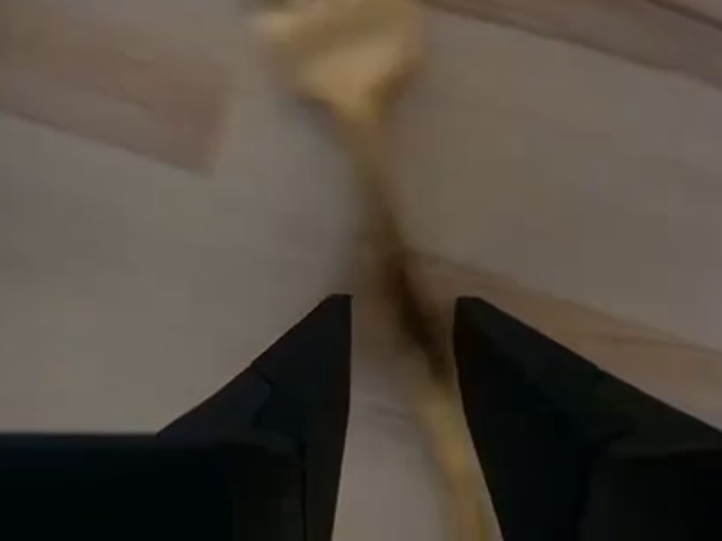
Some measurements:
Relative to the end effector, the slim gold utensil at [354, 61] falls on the left.
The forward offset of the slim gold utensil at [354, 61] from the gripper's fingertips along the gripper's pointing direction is 0.014 meters.
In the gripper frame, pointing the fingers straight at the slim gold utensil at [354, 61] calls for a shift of 0.011 meters left and 0.047 meters up.
